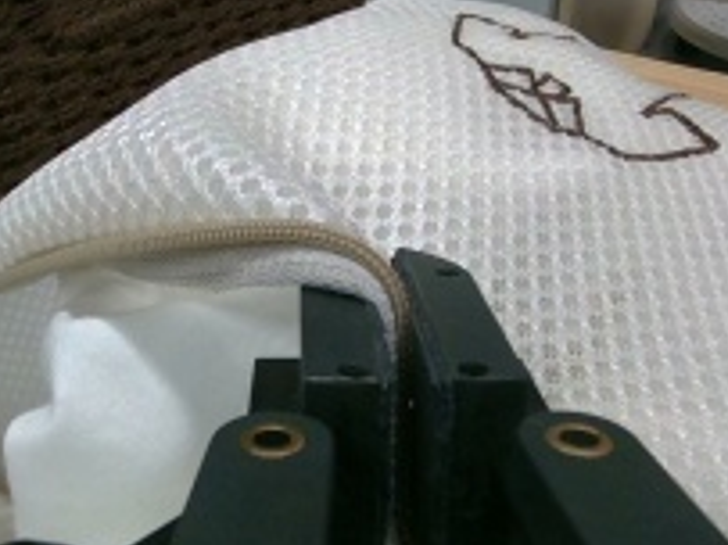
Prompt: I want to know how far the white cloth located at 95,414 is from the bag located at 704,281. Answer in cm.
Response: The distance is about 11.6 cm.

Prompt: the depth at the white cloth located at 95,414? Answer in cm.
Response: 10.6 cm, roughly.

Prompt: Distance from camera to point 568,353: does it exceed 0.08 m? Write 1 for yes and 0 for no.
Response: 1

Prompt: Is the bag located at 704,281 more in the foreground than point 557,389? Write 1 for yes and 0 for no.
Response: 0

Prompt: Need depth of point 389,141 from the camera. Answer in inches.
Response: It's 6.4 in away.

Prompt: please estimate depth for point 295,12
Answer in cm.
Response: Roughly 41.9 cm.

